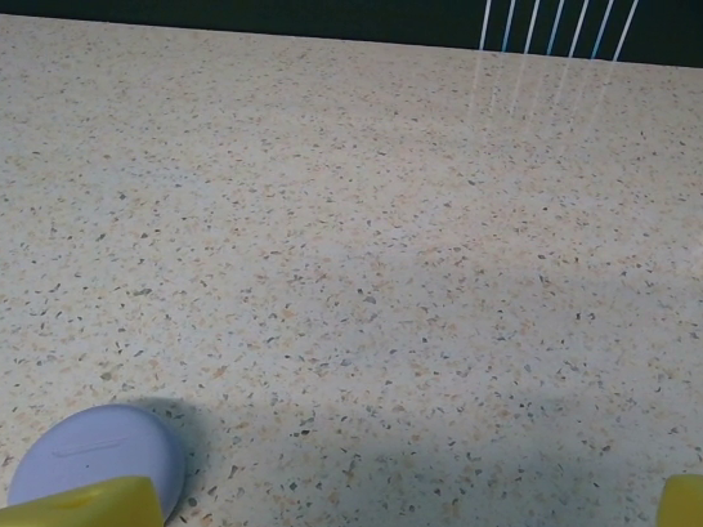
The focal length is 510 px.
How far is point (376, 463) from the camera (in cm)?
17.9
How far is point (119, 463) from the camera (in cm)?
15.3
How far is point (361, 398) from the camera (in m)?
0.196
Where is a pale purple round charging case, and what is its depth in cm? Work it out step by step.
Position in the image: (104, 443)
Opposite edges: (29, 451), (184, 465)
Span in pixels = sqrt((184 - 29)**2 + (465 - 451)**2) = 156 px
True span ~ 4.7 cm
Distance = focal length * true span / span in pixels = 510 * 4.7 / 156 = 15.4 cm
